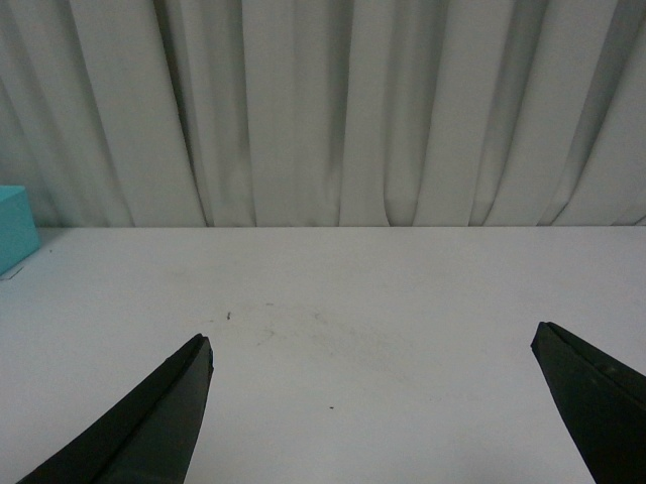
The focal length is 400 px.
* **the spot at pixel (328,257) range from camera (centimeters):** 63
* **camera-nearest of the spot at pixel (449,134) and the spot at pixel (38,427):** spot at pixel (38,427)
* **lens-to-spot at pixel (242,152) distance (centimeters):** 62
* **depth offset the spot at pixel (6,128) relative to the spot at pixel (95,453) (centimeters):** 52
